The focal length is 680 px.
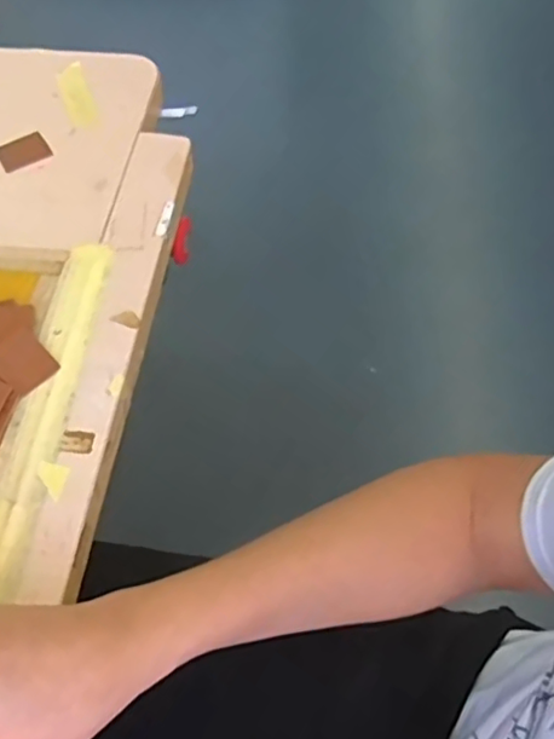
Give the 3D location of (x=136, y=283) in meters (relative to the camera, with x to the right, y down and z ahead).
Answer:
(-0.096, -0.058, 0.456)

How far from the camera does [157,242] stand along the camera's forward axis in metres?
0.478

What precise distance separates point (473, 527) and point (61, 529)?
0.238 m

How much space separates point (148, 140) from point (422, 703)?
0.465 m

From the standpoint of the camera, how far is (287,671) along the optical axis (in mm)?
482

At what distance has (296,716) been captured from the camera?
1.541 feet

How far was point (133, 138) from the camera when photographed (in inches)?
21.01

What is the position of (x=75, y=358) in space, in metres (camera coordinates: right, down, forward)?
(-0.128, -0.007, 0.424)

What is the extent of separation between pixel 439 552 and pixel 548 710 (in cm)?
11.4

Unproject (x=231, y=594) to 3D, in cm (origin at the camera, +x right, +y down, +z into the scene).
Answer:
(-2.3, 11.4, 34.5)

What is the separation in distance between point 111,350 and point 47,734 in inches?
8.80

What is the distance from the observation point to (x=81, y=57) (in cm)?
58.6

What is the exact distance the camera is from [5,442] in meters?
0.392

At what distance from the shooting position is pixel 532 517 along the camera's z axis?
36.2 centimetres

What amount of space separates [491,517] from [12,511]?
10.90 inches

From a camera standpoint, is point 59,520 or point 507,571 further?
point 507,571

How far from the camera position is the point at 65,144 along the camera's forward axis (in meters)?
0.532

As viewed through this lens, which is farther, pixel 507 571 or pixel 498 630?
pixel 498 630

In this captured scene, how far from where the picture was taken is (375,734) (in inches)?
18.52

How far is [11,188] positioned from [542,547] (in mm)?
436

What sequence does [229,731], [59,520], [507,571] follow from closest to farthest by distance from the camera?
[59,520], [507,571], [229,731]

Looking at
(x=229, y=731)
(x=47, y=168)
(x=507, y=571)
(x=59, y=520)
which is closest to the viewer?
(x=59, y=520)
